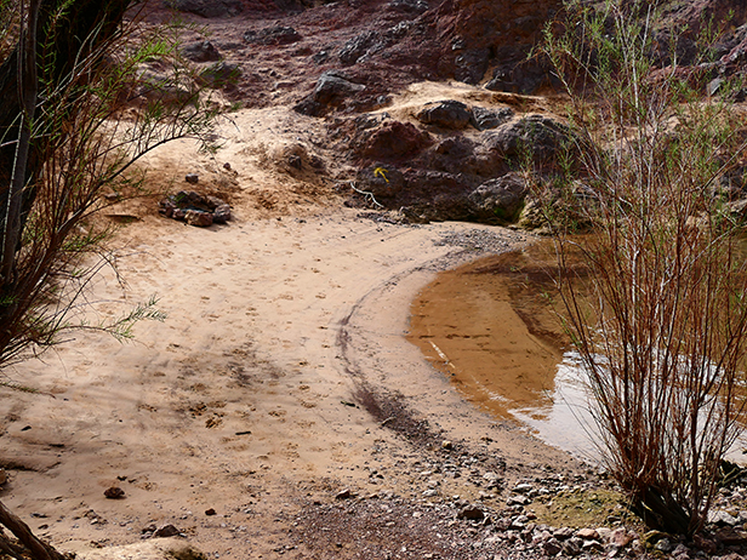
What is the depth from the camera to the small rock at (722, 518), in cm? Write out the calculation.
Edge pixels: (707, 515), (738, 519)
Physical span across the view ≈ 17.0 cm
Span in pixels = sqrt((738 - 707)^2 + (519 - 515)^2) = 31 px
Focal length ≈ 650 px
Depth = focal length * physical span / span in pixels = 650 * 17.0 / 31 = 356.5 cm
